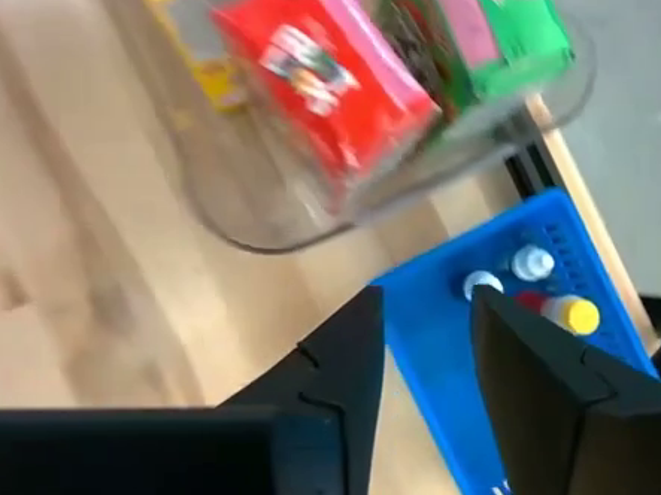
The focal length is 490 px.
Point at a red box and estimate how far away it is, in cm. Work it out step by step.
Location: (329, 69)
Endpoints: (279, 105), (381, 37)
Span in pixels = sqrt((381 - 279)**2 + (105 - 37)**2) = 123 px
Real span ~ 4.1 cm
Distance from the camera = focal length * real span / span in pixels = 490 * 4.1 / 123 = 16.3 cm
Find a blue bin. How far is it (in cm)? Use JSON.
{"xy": [425, 304], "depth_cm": 28.3}
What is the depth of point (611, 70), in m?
1.25
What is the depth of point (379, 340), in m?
0.09
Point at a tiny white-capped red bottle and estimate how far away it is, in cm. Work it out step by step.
Location: (531, 263)
Endpoints: (514, 255), (551, 274)
Span in pixels = sqrt((551 - 514)**2 + (274 - 255)**2) = 42 px
Real span ~ 2.2 cm
Distance from the camera = focal length * real span / span in pixels = 490 * 2.2 / 42 = 25.7 cm
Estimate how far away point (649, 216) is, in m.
1.23
